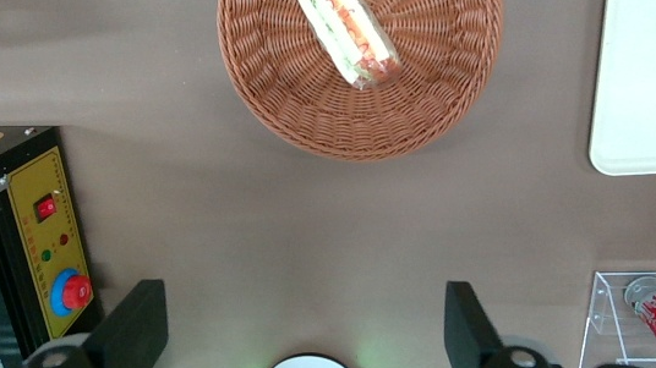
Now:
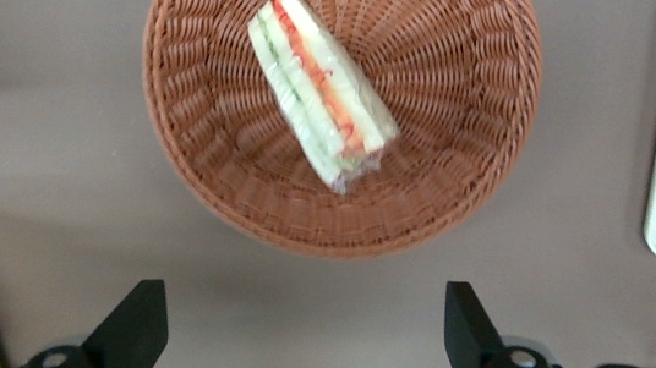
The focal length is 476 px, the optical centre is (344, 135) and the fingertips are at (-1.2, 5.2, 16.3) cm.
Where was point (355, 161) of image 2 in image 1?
[369, 69]
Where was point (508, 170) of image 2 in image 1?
[480, 92]
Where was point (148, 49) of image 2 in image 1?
out of view
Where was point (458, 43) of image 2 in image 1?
out of view
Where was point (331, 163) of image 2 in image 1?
[352, 69]
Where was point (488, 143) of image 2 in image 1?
[466, 73]
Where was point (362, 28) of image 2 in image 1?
out of view
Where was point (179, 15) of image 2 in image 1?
out of view
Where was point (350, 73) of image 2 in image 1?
[366, 11]
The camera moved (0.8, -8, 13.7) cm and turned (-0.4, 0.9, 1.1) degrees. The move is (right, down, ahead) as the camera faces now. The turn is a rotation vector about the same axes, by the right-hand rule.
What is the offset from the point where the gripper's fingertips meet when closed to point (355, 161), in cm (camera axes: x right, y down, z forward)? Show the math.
In image 1: (369, 69)
Lens distortion: small
Without the rotation = (369, 69) rotated by (0.4, -0.9, -1.1) degrees = (360, 65)
Parallax in y = 65 − 161 = -96 px
Pixels from centre = 65 − 135 = -70 px
Depth = (focal length × move down − pixels from centre × move ahead) ÷ parallax = (476 × (-8) − (-70) × 13.7) ÷ (-96) = (-3808 − (-959)) ÷ (-96) = -2849 ÷ (-96) = 29.7 cm
Right of the camera = (x − centre x) × depth ÷ focal length = (355 − 344) × 29.7 ÷ 476 = 0.7 cm
Down from the camera = (y − centre y) × depth ÷ focal length = (161 − 135) × 29.7 ÷ 476 = 1.6 cm
Offset = (right, down, depth) − fingertips = (0.7, 1.6, 29.7) − (-1.2, 5.2, 16.3) = (1.9, -3.6, 13.4) cm
Would closing now pinch that exact spot? no
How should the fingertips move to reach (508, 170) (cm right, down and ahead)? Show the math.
In image 1: (480, 92)
Lens distortion: small
Without the rotation = (480, 92) rotated by (0.4, -0.9, -1.1) degrees = (471, 86)
Parallax in y = 86 − 170 = -84 px
Pixels from centre = 86 − 135 = -49 px
Depth = (focal length × move down − pixels from centre × move ahead) ÷ parallax = (476 × (-8) − (-49) × 13.7) ÷ (-84) = (-3808 − (-671.3)) ÷ (-84) = -3136.7 ÷ (-84) = 37.3 cm
Right of the camera = (x − centre x) × depth ÷ focal length = (508 − 344) × 37.3 ÷ 476 = 12.9 cm
Down from the camera = (y − centre y) × depth ÷ focal length = (170 − 135) × 37.3 ÷ 476 = 2.7 cm
Offset = (right, down, depth) − fingertips = (12.9, 2.7, 37.3) − (-1.2, 5.2, 16.3) = (14.1, -2.5, 21.0) cm
Would closing now pinch that exact spot? no
